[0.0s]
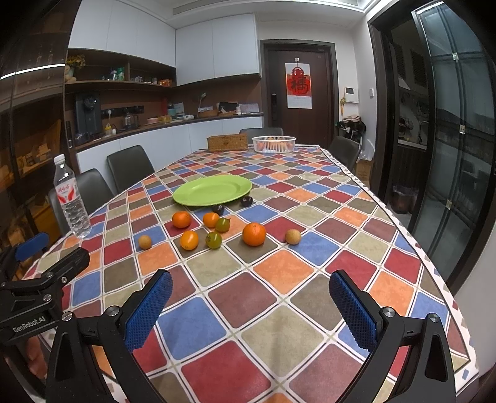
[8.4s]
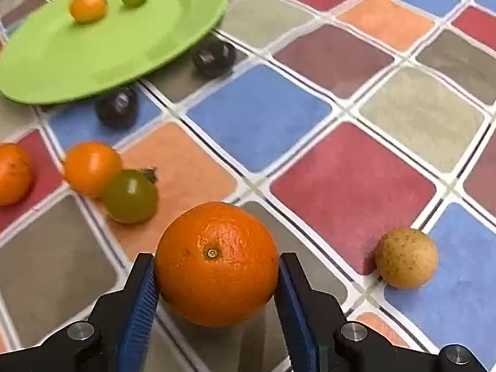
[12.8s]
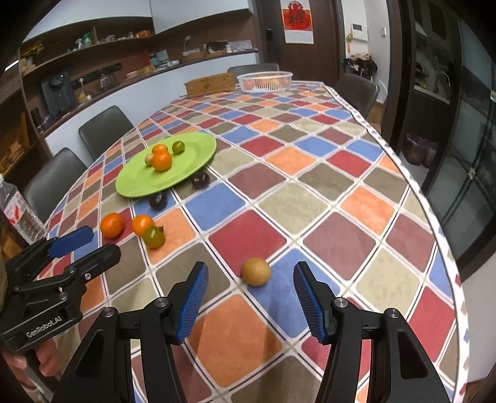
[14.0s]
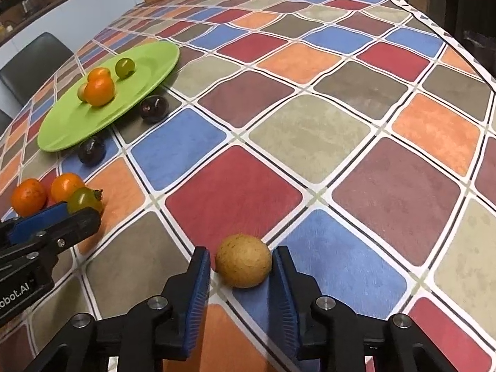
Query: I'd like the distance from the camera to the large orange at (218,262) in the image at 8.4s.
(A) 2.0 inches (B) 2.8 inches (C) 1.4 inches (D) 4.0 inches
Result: D
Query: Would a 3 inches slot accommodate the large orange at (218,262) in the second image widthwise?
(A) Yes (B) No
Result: A
